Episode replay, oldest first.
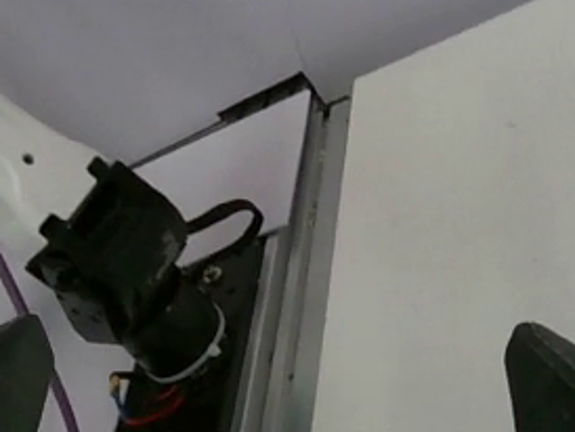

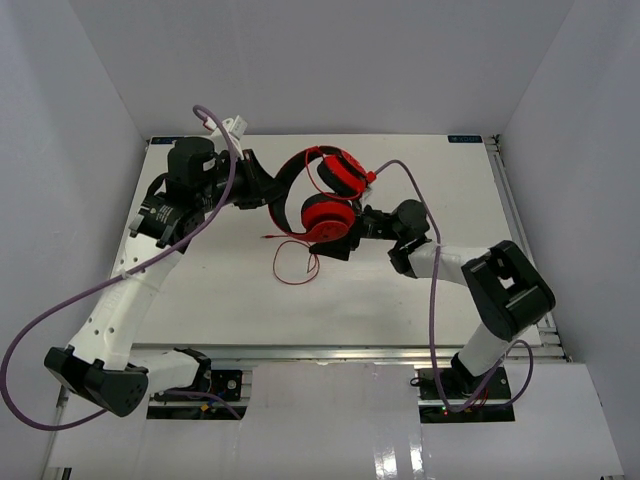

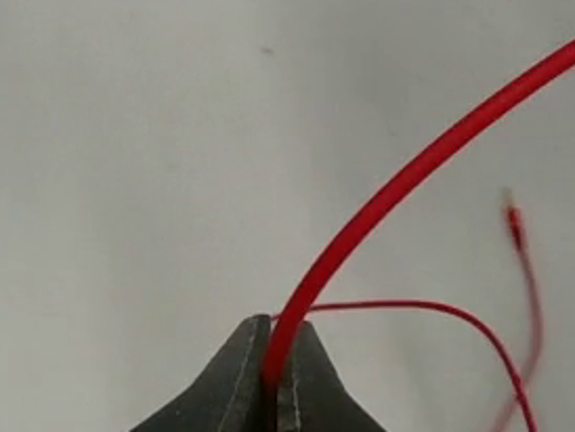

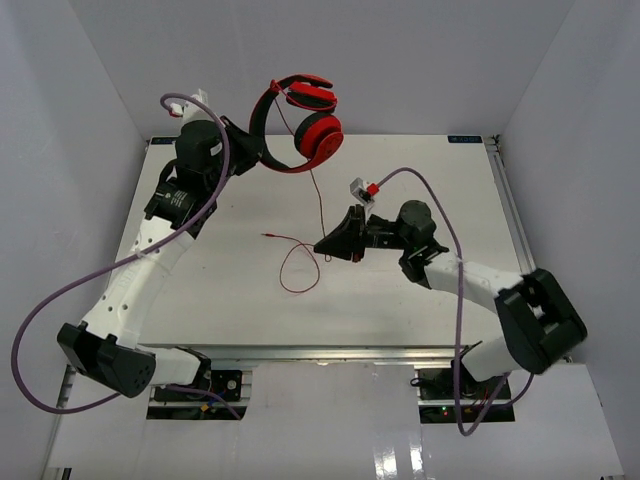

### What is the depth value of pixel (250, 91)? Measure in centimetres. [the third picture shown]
51.5cm

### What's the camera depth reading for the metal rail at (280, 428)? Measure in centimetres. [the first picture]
48.1cm

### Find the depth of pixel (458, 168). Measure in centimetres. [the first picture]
55.9cm

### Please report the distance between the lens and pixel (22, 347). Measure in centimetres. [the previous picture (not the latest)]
42.9cm

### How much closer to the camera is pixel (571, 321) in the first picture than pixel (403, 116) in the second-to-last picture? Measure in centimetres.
7.8cm

